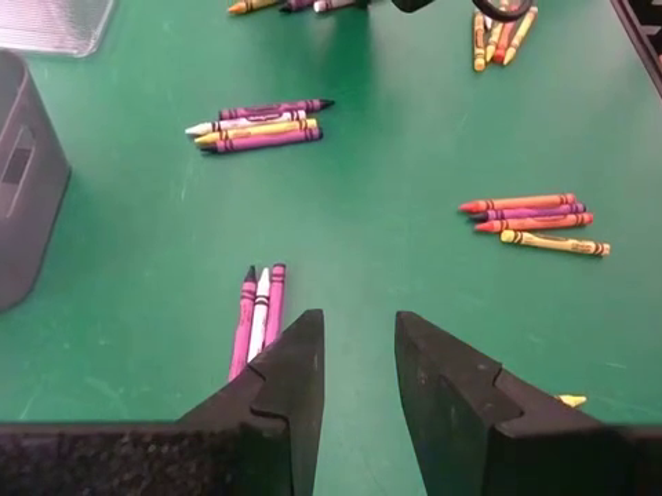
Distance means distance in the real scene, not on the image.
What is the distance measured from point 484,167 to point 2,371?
351 millimetres

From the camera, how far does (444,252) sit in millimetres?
314

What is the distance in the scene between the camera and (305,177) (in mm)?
329

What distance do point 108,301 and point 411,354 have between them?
9.28 inches

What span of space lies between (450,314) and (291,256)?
0.111 metres

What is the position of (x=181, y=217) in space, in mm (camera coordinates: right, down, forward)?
(-102, -21, 302)

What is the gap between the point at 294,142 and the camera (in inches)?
13.48

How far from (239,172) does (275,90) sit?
0.087 meters

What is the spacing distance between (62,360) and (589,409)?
31.7cm

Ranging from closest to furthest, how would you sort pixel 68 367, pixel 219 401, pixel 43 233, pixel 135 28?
pixel 219 401 → pixel 68 367 → pixel 43 233 → pixel 135 28

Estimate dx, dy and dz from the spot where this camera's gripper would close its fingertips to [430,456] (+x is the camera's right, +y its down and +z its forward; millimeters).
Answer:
(11, 19, -27)

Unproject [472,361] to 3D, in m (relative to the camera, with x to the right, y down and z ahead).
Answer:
(0.024, 0.020, 0.078)

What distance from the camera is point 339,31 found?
40.6 cm

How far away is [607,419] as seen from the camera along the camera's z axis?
27.5 centimetres

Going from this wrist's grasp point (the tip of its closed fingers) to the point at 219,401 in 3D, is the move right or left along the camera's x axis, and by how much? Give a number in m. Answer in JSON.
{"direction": "left", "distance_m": 0.023}

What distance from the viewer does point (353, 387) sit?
0.868 ft

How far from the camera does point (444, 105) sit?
0.379 metres

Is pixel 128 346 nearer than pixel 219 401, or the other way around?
pixel 219 401

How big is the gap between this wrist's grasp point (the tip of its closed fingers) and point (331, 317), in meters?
0.175

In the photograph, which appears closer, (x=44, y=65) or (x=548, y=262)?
(x=548, y=262)

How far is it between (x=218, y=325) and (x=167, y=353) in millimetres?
33

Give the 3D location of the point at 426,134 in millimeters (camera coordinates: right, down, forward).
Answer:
(77, -92, 362)

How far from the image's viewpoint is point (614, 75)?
42.6cm

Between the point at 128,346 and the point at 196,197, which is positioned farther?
the point at 196,197

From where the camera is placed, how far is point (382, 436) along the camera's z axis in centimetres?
25.4

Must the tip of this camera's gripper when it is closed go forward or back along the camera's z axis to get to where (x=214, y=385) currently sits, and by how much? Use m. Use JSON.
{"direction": "forward", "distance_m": 0.146}

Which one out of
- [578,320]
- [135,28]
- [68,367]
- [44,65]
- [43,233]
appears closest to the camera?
[68,367]
